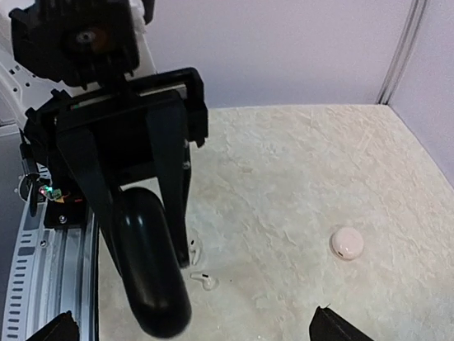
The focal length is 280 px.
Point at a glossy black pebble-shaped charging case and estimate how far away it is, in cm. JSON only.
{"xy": [149, 269], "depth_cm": 10.1}
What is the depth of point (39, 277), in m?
0.333
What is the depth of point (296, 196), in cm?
42.1
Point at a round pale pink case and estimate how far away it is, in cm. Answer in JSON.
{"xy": [347, 243], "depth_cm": 34.7}
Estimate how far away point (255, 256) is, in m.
0.358
